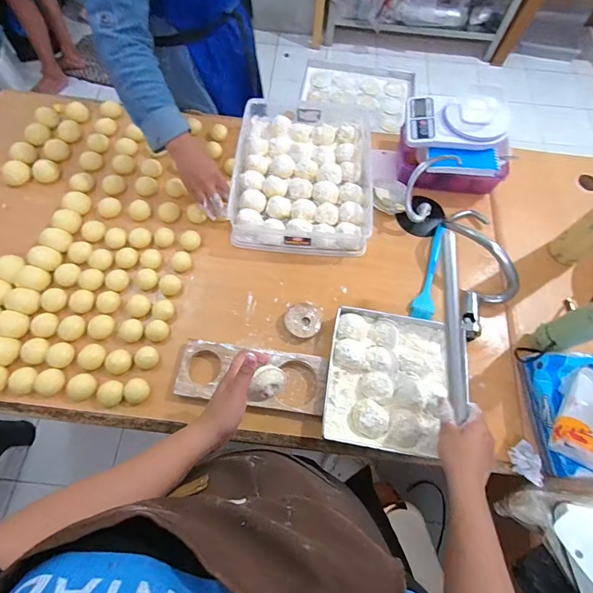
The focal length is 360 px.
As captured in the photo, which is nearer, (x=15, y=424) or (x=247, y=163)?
(x=247, y=163)

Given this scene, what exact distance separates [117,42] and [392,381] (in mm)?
738

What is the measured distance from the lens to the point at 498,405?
621 mm

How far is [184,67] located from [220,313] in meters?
0.58

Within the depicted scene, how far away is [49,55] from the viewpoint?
1785 mm

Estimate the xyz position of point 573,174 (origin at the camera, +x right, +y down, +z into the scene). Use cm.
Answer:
(64.2, -28.3, 82.7)

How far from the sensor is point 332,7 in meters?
1.93

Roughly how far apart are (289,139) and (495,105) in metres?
0.42

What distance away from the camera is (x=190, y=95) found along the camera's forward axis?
871 millimetres

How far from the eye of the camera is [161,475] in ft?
1.27

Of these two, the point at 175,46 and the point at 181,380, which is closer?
the point at 181,380

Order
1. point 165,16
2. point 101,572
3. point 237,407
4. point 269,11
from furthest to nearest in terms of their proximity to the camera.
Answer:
point 269,11 → point 165,16 → point 237,407 → point 101,572

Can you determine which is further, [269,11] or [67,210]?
[269,11]

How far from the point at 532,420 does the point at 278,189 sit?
2.113 feet

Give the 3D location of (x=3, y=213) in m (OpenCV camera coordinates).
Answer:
(-0.613, -0.174, 0.746)

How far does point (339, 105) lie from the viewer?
4.151ft

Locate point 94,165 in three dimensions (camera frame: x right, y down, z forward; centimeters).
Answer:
(-45.7, -29.6, 81.0)

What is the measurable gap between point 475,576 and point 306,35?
244.5cm

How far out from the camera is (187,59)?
80.8cm

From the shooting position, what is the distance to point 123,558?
0.20 meters

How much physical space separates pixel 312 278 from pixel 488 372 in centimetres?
36.6

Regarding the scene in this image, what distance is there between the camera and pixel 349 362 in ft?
2.02

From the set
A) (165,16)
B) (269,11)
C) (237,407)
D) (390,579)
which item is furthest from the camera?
(269,11)
